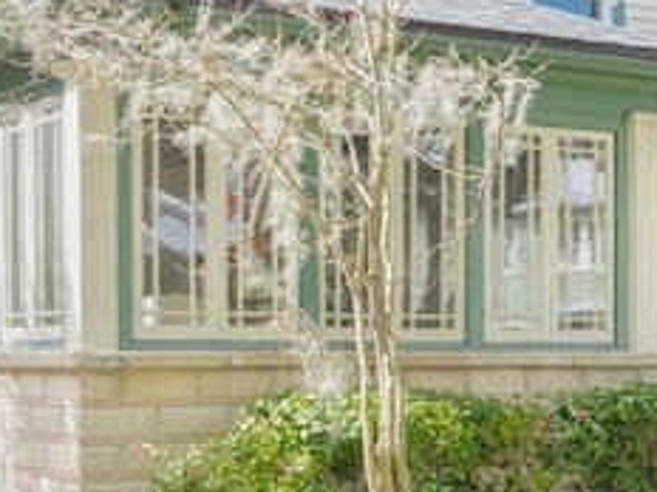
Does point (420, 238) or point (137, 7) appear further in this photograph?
point (420, 238)

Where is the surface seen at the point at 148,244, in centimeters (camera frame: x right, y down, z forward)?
(-100, -1, 983)

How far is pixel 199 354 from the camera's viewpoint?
31.7 ft

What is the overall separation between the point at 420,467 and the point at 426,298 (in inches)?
77.5

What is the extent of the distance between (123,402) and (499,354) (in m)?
2.42

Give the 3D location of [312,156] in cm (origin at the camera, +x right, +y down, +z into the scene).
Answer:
(-9, -54, 1036)

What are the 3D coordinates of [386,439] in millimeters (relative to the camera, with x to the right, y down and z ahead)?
(282, 927, 8306)

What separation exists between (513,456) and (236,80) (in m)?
2.75

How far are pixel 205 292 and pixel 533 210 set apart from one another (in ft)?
7.81

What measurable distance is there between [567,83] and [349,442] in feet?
10.7

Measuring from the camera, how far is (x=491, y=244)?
35.9 ft

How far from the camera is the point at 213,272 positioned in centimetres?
991

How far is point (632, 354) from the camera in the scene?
436 inches

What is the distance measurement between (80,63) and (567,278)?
3968 millimetres

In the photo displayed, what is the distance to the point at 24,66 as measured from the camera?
9592mm

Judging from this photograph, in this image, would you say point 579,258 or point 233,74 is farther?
point 579,258

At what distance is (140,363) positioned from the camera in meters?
9.49

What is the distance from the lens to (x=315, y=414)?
357 inches

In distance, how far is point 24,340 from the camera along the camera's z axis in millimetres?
10361

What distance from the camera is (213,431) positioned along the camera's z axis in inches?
383
